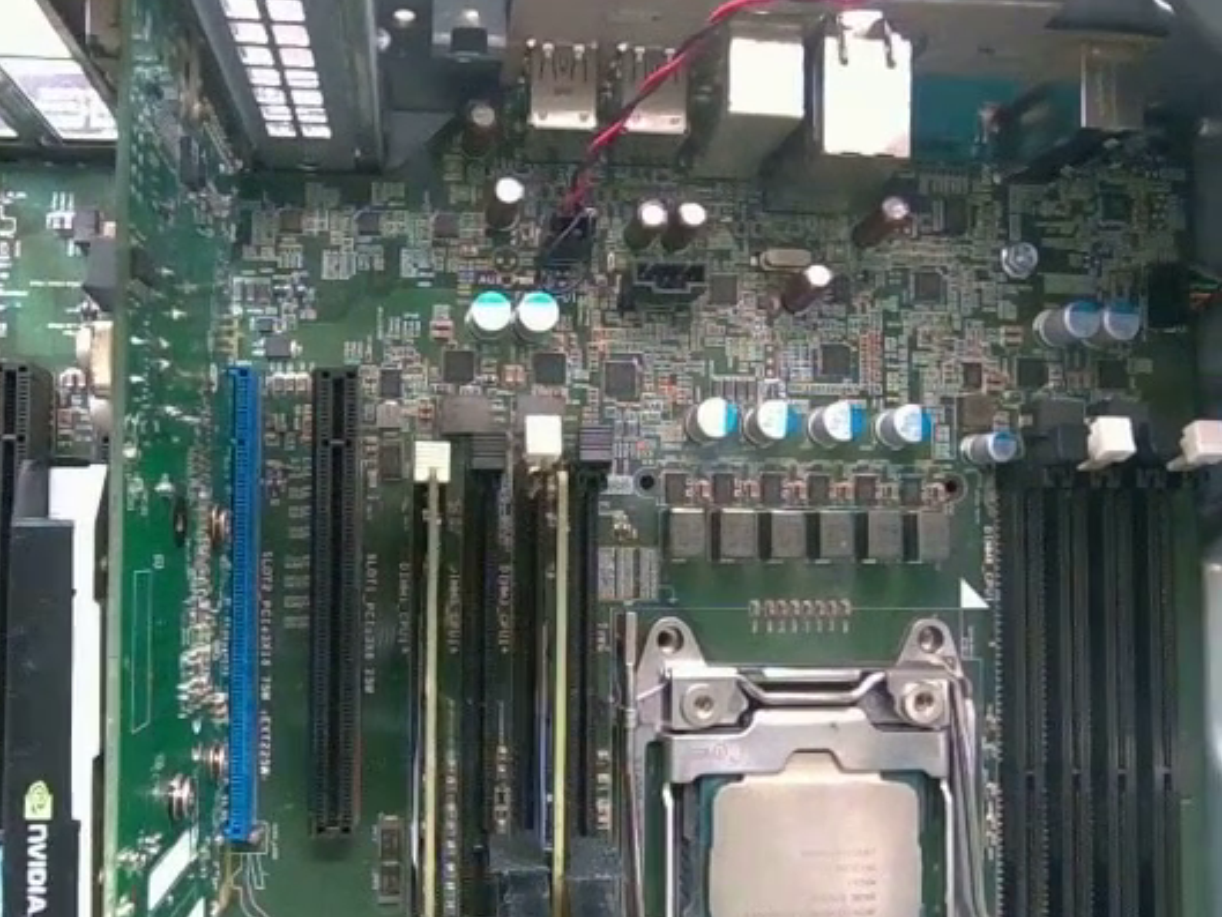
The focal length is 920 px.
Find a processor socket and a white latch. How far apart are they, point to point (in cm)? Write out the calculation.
Processor socket: pixel (816, 816), depth ≈ 18.2 cm
White latch: pixel (544, 440), depth ≈ 16.8 cm
Gap across the image ≈ 9.2 cm
Depth gap = 18.2 - 16.8 = 1.4 cm
Total distance = √(gap across the image² + depth gap²) = √(9.2² + 1.4²) = 9.3 cm
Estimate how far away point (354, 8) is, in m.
0.134
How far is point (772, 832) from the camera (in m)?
0.182
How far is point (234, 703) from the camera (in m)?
0.173
